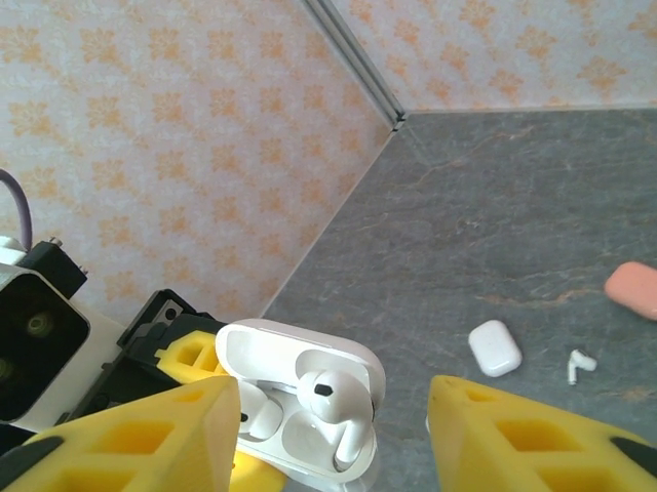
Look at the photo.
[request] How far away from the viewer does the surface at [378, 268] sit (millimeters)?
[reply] ~636 mm.
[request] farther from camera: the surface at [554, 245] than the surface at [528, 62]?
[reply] No.
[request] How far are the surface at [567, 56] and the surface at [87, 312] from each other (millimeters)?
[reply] ~630 mm.
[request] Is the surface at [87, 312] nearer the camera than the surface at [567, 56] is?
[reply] Yes.
